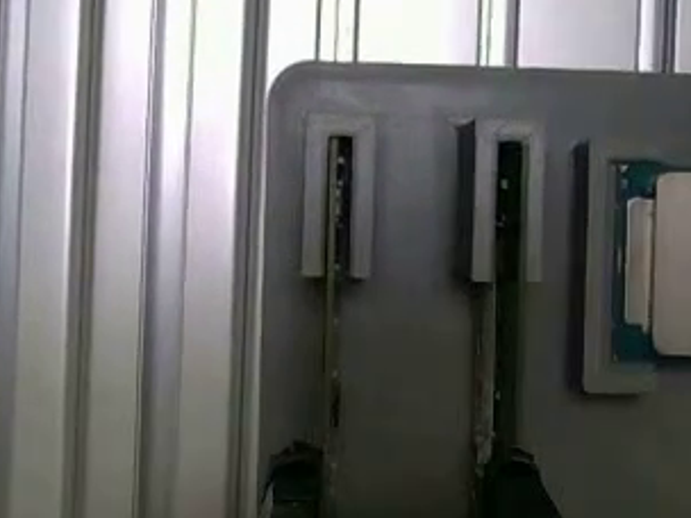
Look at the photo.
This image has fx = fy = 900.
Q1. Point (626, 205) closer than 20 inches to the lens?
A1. yep

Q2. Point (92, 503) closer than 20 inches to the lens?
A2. yep

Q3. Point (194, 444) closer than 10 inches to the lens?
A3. yep

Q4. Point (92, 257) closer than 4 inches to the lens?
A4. nope

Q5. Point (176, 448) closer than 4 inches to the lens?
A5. nope

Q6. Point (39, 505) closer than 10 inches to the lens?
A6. yep

